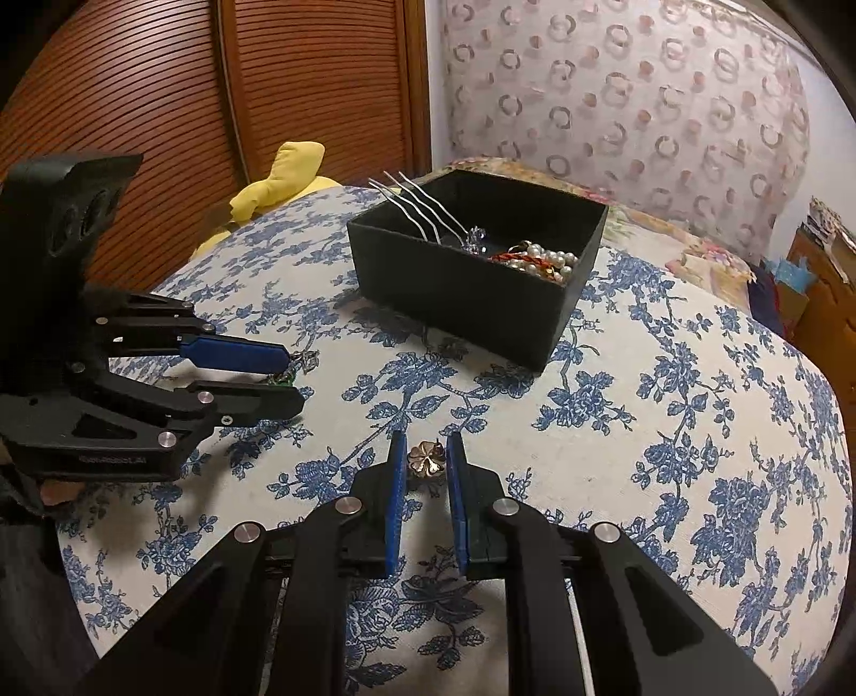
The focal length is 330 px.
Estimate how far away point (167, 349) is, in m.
0.133
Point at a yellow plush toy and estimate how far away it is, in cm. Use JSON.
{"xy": [284, 172], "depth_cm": 54.2}
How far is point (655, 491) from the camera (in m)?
0.116
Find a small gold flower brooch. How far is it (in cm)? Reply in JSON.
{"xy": [427, 462], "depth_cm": 13.0}
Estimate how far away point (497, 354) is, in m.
0.178
